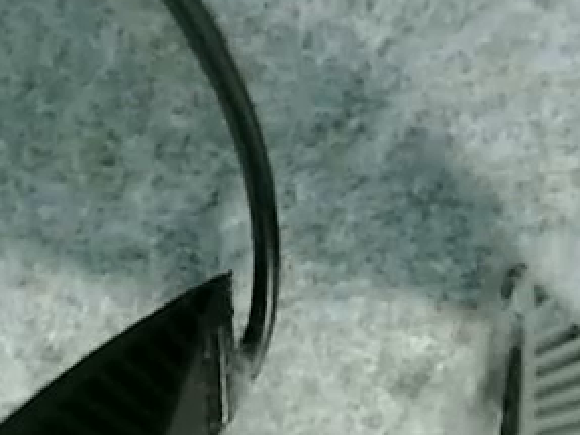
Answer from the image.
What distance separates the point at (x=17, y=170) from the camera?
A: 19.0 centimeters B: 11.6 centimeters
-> B
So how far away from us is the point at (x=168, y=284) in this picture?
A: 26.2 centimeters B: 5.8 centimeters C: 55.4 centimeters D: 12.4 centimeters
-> D
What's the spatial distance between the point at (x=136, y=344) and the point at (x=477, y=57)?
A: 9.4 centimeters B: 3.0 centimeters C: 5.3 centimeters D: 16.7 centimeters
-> C
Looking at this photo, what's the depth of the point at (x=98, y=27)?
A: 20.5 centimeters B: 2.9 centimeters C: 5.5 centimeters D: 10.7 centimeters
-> D
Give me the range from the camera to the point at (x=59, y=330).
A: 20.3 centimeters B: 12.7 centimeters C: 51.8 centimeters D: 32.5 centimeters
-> B
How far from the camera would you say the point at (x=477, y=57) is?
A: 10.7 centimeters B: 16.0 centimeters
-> A
